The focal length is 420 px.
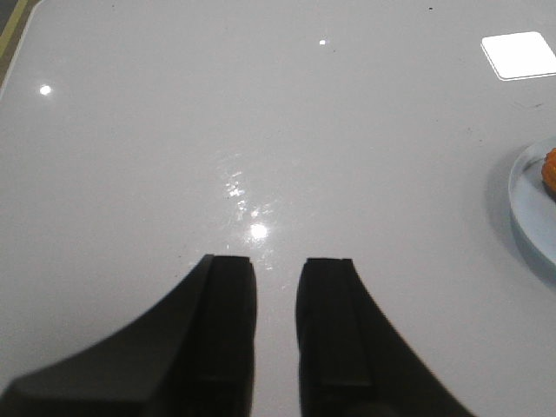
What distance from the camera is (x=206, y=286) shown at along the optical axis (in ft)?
0.323

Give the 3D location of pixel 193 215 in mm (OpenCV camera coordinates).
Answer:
(-91, 28, 452)

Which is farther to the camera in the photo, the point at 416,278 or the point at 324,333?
the point at 416,278

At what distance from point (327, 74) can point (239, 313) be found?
0.512 metres

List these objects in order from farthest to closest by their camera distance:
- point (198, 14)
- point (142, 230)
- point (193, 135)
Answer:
point (198, 14) > point (193, 135) > point (142, 230)

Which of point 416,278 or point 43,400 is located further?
point 416,278

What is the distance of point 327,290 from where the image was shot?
9.8cm

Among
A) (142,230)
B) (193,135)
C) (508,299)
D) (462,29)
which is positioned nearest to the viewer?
(508,299)

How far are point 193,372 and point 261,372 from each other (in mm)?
309

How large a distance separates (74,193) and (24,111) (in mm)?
174

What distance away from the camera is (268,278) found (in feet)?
1.329

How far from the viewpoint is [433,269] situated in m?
0.398

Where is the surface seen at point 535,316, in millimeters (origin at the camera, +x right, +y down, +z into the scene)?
(220, 109, 367)

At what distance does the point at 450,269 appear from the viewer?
39.7 centimetres

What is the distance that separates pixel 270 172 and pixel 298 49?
0.217 m

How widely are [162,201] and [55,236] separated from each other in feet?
0.376

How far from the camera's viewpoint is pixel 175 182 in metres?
0.481

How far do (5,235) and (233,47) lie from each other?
14.67 inches

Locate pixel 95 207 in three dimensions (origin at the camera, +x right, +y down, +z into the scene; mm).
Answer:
(-200, 20, 470)

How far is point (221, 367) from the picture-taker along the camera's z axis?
74 millimetres

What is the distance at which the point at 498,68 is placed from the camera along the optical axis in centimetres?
54.4

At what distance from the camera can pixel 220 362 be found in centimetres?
7.6

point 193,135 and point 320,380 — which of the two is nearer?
point 320,380
